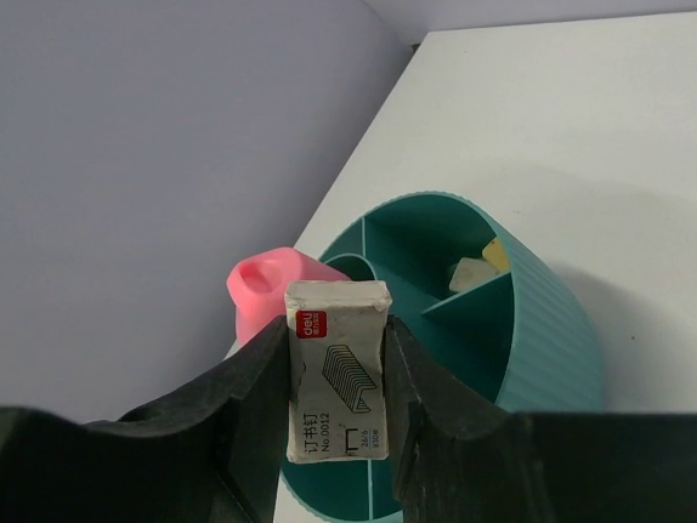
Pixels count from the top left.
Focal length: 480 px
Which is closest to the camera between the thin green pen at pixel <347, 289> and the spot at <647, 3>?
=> I don't see the thin green pen anywhere in the frame.
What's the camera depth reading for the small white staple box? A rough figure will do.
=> 133 mm
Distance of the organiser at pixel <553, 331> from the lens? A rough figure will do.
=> 174 mm
